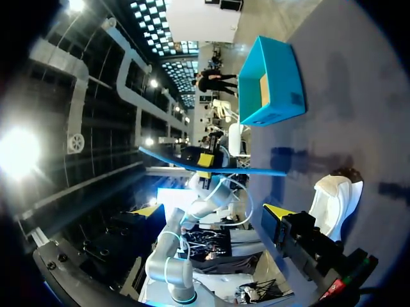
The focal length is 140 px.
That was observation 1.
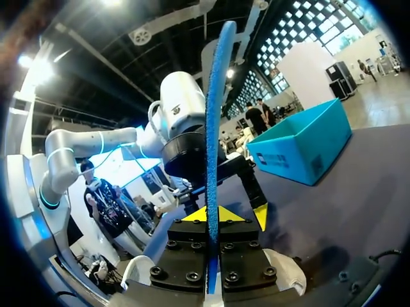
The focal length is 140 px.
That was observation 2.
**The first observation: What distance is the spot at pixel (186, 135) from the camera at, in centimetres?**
738

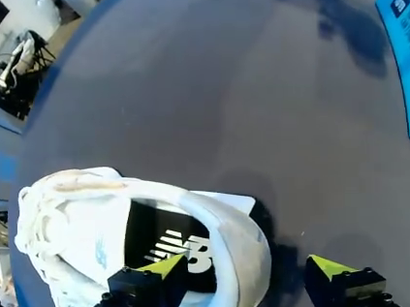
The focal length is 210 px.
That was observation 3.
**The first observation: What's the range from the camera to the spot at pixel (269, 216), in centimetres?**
9

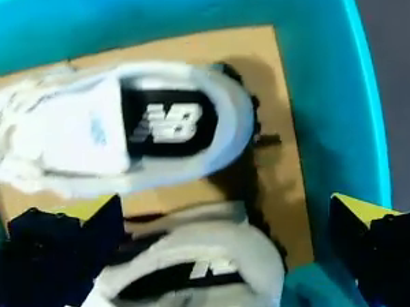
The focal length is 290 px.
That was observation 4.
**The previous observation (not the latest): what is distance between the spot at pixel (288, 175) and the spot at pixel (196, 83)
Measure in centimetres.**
14

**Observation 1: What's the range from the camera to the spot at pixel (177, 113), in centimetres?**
735

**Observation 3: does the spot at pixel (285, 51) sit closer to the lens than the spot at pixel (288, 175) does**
no

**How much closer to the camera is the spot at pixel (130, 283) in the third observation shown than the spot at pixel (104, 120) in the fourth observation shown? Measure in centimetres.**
9

